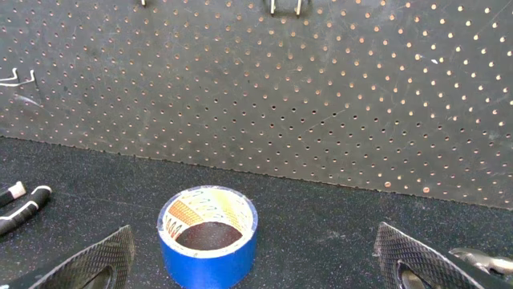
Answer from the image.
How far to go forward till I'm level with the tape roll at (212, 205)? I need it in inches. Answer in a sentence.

It's 5.8 inches.

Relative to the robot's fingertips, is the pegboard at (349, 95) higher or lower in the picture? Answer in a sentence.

In the picture, the pegboard at (349, 95) appears higher than the robot's fingertips.

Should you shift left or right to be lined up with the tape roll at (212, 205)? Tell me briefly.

Left, that's it.

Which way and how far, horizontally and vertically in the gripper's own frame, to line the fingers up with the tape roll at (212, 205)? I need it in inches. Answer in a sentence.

The gripper should go 1.9 inches left and 4.6 inches down.

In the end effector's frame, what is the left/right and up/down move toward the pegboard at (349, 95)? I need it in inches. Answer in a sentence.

The in-plane displacement from the gripper axis to the pegboard at (349, 95) amounts to 4.4 inches right and 0.9 inches down.

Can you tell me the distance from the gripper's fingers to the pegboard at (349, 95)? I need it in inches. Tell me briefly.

Close to 10.4 inches.

